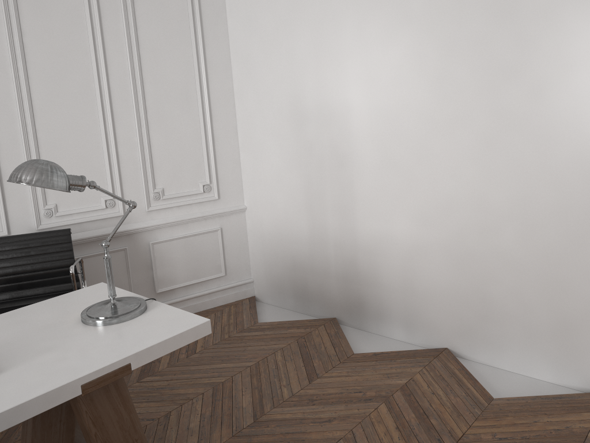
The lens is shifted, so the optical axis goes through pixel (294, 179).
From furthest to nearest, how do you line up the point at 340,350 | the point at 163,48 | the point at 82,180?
the point at 163,48
the point at 340,350
the point at 82,180

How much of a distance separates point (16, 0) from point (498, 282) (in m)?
3.49

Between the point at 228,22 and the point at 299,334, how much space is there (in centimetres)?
248

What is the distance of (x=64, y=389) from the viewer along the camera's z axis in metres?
1.62

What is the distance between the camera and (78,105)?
3571 mm

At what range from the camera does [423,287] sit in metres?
3.26

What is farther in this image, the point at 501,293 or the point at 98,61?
the point at 98,61

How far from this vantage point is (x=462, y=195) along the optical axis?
2.99 metres

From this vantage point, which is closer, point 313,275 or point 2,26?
point 2,26

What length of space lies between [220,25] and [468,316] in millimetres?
2829

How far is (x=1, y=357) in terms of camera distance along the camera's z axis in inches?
72.8

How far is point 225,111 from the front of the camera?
416 centimetres

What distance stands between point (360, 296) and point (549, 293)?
1.28m

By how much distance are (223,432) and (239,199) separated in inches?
81.5

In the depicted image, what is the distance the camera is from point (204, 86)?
4042mm

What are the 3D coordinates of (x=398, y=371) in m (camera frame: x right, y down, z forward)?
(0.60, 1.12, 2.98)

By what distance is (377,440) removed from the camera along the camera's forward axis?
238cm

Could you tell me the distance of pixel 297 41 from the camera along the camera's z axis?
366cm

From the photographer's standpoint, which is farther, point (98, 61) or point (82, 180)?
point (98, 61)

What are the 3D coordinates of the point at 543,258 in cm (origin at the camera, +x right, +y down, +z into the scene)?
(133, 42, 273)

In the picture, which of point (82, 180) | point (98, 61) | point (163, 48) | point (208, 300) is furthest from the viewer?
point (208, 300)

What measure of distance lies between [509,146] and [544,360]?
1.20m

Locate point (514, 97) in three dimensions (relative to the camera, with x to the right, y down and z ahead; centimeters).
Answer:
(117, -44, 271)
